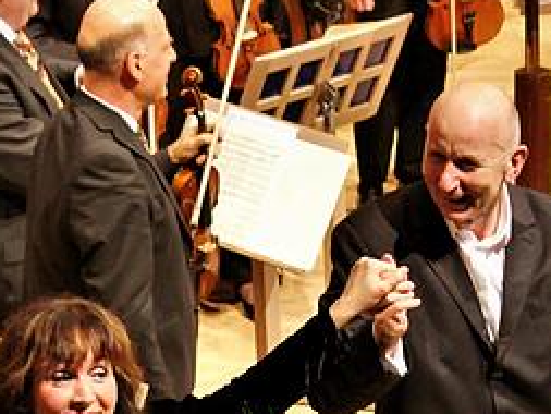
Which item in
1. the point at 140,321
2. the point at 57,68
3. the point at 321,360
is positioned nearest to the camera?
the point at 321,360

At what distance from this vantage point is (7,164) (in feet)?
33.1

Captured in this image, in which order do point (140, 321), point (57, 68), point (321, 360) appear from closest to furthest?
point (321, 360)
point (140, 321)
point (57, 68)

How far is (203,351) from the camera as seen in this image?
43.6ft

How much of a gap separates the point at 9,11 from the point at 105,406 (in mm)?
3403

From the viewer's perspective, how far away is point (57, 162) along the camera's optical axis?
359 inches

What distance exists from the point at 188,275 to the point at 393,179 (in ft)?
19.0

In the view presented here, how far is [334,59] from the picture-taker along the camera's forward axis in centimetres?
1151

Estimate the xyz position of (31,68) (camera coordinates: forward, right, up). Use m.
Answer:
(10.29, -0.50, 0.29)

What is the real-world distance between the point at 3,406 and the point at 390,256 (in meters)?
1.21

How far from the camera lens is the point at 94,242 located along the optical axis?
352 inches

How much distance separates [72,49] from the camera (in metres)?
12.0

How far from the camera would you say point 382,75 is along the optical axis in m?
11.9

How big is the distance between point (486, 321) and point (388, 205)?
11.3 inches

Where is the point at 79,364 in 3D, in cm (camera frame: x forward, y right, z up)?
(680, -27, -22)

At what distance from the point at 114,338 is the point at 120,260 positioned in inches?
79.9

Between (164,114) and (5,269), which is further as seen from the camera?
(164,114)

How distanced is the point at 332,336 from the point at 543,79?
3532 millimetres

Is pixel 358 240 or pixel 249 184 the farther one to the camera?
pixel 249 184

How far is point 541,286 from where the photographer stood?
8085mm

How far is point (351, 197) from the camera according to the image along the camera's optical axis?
49.3 feet

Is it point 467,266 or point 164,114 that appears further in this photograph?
point 164,114

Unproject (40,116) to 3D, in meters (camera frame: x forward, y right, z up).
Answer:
(10.23, -0.48, 0.19)
